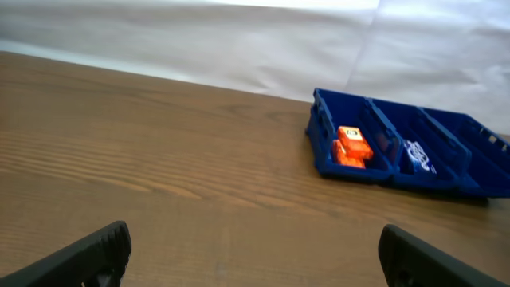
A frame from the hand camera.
The blue three-part tray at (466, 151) lies ahead of the gripper tips, along the gripper axis, by 26.1 centimeters.
Compared with the fingertips, the blue three-part tray sits off to the side by 28.5 centimeters to the right.
